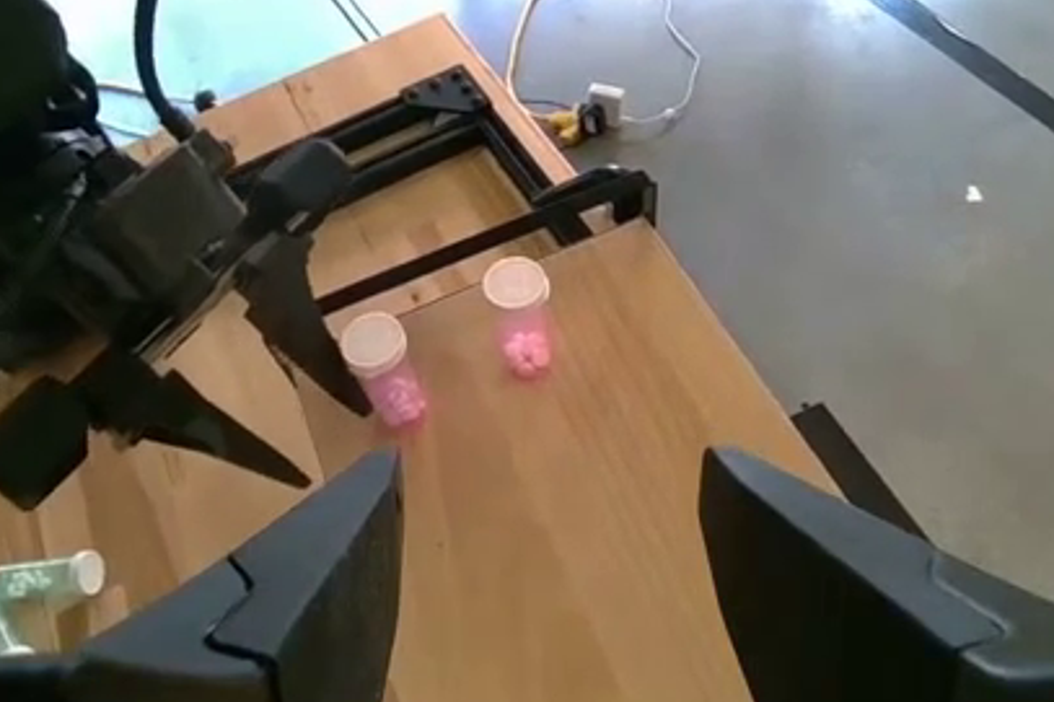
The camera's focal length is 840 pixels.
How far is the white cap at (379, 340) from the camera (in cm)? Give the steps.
Real size ~ 2.7 cm
Endpoints: (344, 358), (402, 329)
Size in the image = sqrt((402 - 344)**2 + (358 - 329)**2) = 65 px
Depth = focal length * real size / size in the image = 840 * 2.7 / 65 = 34.9 cm
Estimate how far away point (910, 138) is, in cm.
176.5
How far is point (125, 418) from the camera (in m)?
0.312
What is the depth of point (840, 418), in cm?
144.0
